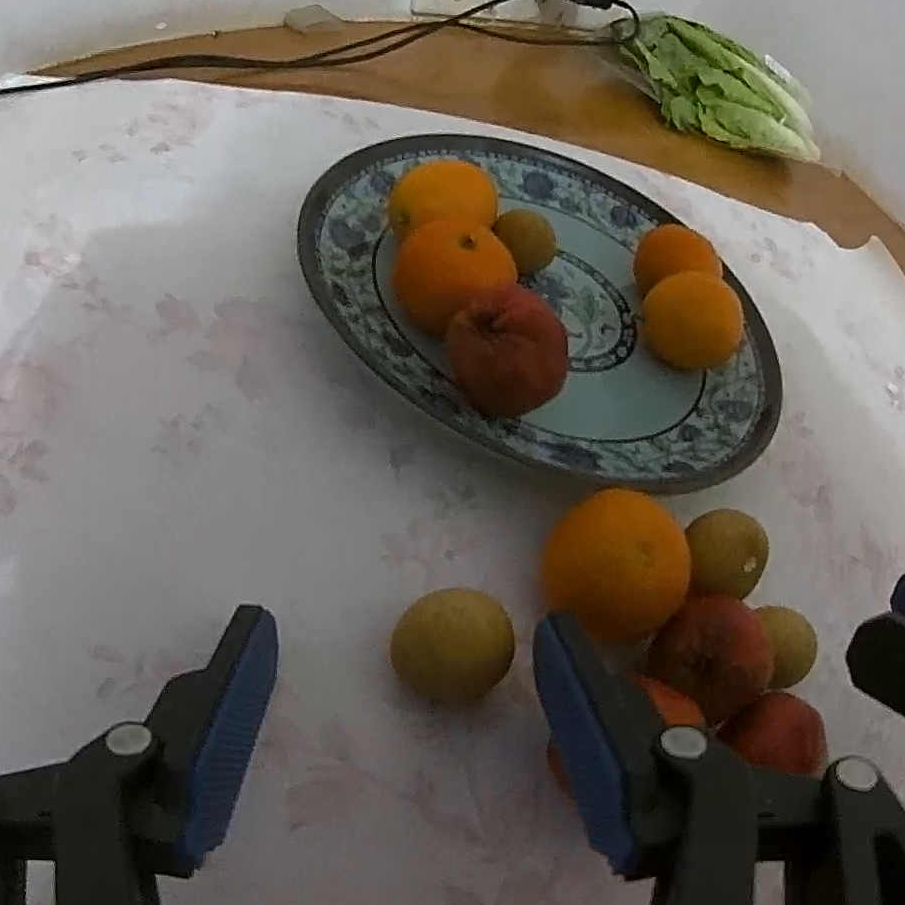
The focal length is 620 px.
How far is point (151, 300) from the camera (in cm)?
17.3
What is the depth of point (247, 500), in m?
0.144
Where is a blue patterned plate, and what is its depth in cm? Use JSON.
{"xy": [628, 419], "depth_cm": 17.9}
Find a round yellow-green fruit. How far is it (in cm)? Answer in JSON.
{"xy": [795, 645], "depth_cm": 13.0}
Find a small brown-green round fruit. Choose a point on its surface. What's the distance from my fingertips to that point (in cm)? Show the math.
Where the fingertips would meet: pixel (401, 624), depth ≈ 13.1 cm
Small brown-green round fruit: pixel (451, 649), depth ≈ 11.6 cm
Forward = object depth − fingertip depth = 11.6 − 13.1 = -1.5 cm
Right of the fingertips ≈ 1.0 cm
Down from the fingertips ≈ 0.1 cm
Total distance = √(forward² + right² + down²) = √((-1.5)² + 1.0² + 0.1²) = 1.8 cm
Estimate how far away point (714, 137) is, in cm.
38.3
